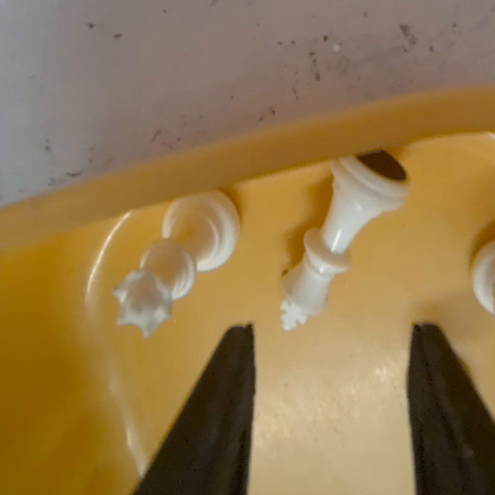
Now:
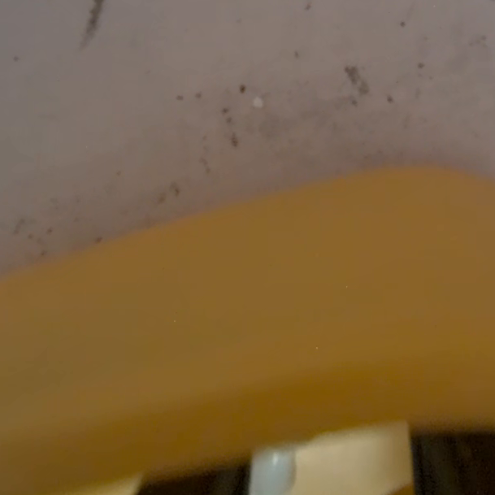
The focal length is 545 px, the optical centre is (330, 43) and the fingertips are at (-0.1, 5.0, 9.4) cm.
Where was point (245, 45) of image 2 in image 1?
[329, 6]
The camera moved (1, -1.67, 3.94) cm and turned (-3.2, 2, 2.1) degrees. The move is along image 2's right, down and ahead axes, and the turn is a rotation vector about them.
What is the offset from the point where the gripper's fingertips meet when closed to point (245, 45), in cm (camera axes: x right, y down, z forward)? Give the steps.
In image 1: (329, 6)
Lens distortion: small
Without the rotation = (329, 6) rotated by (3.2, -2, -2.1) degrees = (308, -24)
Shift in y = -24 - 45 = -69 px
Pixels from centre = -24 - 43 = -67 px
Depth = (focal length * move down - pixels from centre * move ahead) / shift = (545 * (-1.67) - (-67) * 3.94) / (-69) = (-910.15 - (-263.98)) / (-69) = -646.17 / (-69) = 9.4 cm
Right of the camera = (x - centre x) * depth / focal length = (245 - 330) * 9.4 / 545 = -1.5 cm
Down from the camera = (y - centre y) * depth / focal length = (45 - 43) * 9.4 / 545 = 0.0 cm
From the fingertips = (right, down, depth) - fingertips = (-1.5, 0.0, 9.4) - (-0.1, 5.0, 9.4) = (-1.4, -5.0, 0.0) cm
Between the fingers? no
